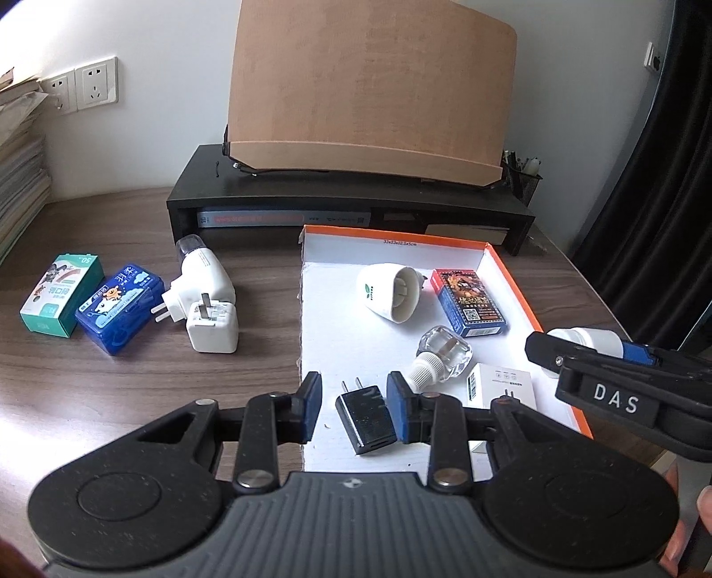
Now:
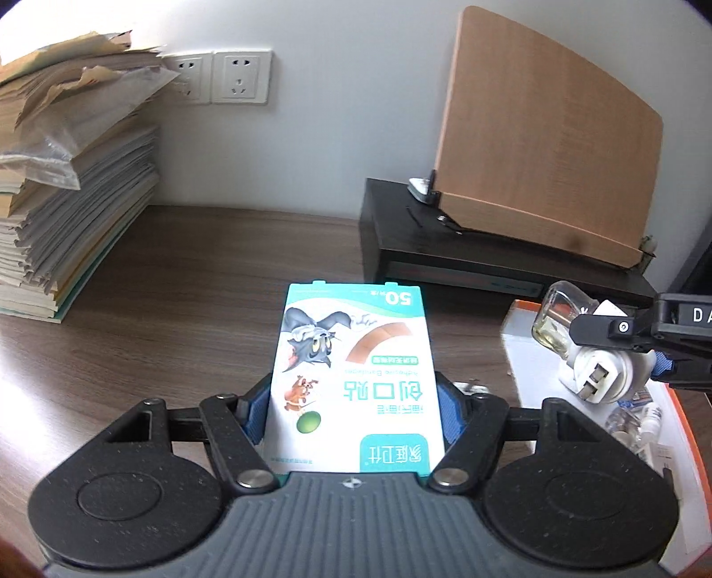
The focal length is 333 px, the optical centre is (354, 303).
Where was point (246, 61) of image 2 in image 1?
[97, 70]
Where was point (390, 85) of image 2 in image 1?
[212, 59]
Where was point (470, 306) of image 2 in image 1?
[280, 242]
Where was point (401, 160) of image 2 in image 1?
hidden
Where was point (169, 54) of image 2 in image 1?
[44, 77]
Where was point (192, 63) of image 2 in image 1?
[60, 82]
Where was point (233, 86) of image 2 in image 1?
[91, 93]
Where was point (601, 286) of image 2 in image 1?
[430, 203]
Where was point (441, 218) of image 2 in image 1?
[235, 165]
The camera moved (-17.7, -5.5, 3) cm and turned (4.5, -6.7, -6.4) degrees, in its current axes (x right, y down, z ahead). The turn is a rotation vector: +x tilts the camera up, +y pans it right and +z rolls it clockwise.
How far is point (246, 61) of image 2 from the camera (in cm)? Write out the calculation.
Match in image 1: (97, 70)
Lens distortion: too large to triangulate
Estimated depth ≈ 34.4 cm
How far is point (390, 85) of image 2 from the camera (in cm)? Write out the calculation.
Match in image 1: (212, 59)
Lens distortion: too large to triangulate
Estimated depth ≈ 38.4 cm
